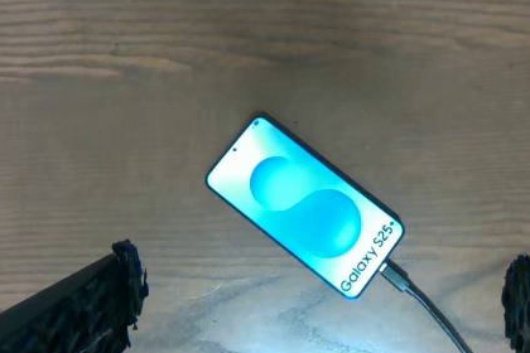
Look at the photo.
- Ignoring left-right and up-down, how far ahead of the fingers along the gripper's axis is the phone, in millimeters? A rough figure will do.
= 207
- Would you say the phone is left or right of the gripper?
= left
